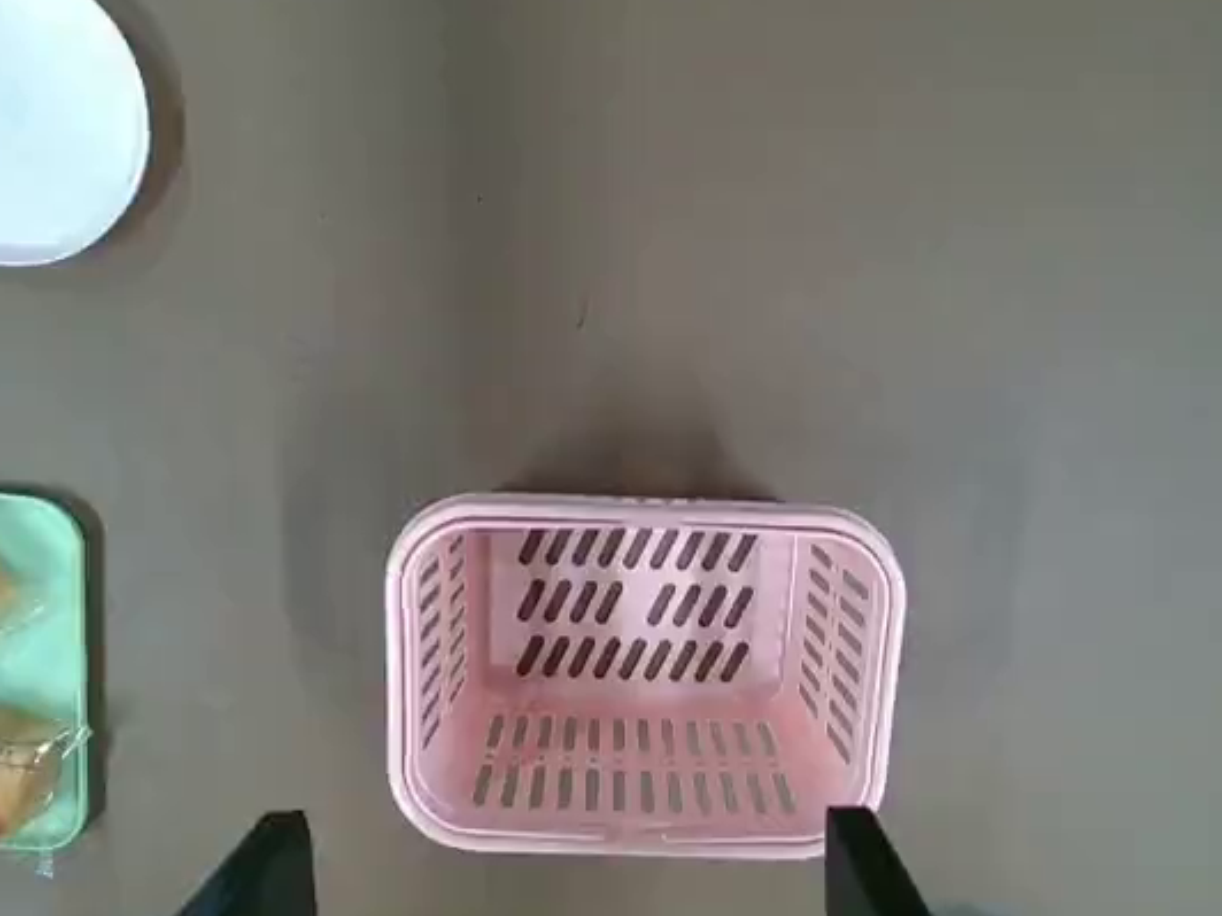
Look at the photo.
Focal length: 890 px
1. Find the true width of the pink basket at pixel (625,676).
Probably around 196 millimeters.
